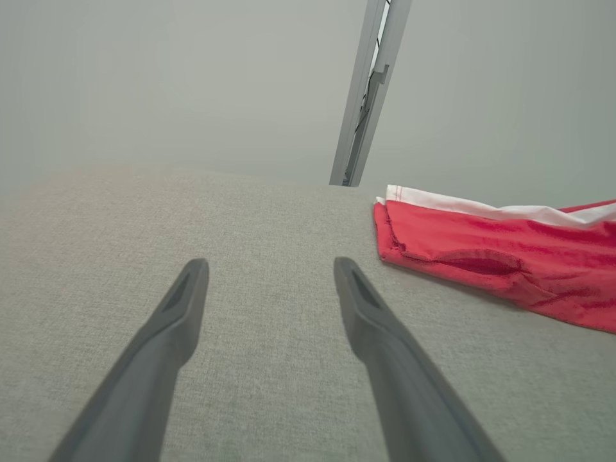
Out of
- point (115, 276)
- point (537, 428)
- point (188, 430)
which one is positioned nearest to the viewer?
point (188, 430)

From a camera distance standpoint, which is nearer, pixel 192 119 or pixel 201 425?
pixel 201 425

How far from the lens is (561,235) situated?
335 mm

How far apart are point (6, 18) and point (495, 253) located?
0.83 meters

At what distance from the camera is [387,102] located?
63.8 cm

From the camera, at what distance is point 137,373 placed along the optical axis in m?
0.06

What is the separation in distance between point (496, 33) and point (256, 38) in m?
0.42

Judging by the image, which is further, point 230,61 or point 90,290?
point 230,61

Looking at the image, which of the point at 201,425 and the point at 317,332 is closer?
the point at 201,425

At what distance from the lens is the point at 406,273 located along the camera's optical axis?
0.915ft

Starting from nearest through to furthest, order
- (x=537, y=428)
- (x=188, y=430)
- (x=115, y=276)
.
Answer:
(x=188, y=430), (x=537, y=428), (x=115, y=276)

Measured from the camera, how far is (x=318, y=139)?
2.177ft

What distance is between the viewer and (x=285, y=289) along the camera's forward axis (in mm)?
243

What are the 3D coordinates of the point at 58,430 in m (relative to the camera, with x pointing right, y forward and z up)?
(-0.124, 0.144, -0.100)

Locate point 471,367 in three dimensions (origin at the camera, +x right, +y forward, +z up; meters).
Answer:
(0.103, 0.213, -0.087)

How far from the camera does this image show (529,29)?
22.21 inches

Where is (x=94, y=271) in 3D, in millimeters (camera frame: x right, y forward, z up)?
(-167, 231, -32)

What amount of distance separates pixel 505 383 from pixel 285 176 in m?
0.57

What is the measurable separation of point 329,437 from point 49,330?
0.18 meters

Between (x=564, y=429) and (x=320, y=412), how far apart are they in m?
0.14

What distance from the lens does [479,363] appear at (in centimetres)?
21.6

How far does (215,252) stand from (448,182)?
61.5 centimetres

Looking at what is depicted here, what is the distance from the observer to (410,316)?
23.9cm
